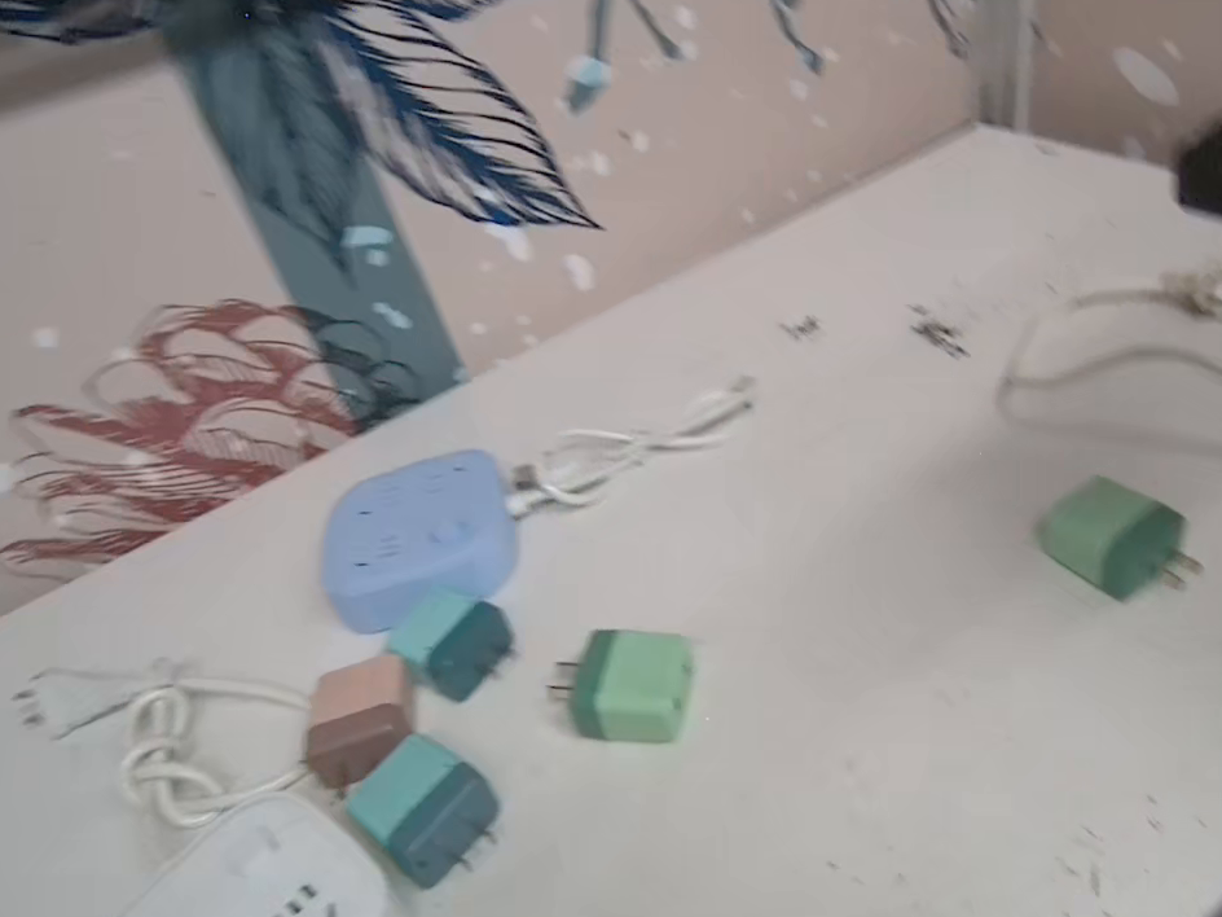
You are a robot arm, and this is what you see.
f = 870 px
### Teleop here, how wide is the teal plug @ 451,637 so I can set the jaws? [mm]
Maybe 47 millimetres.

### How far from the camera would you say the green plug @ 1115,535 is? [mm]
About 385 millimetres.

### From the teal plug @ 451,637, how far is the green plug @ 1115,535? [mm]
Around 304 millimetres, point to point.

